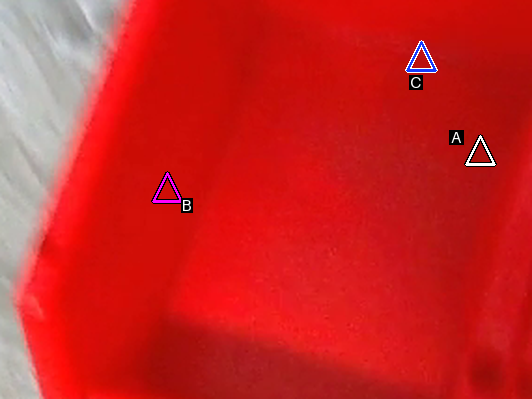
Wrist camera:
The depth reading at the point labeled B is 23.4cm.
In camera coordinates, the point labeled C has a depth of 26.5cm.
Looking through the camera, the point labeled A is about 25.0cm away.
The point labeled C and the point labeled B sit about 10.1cm from each other.
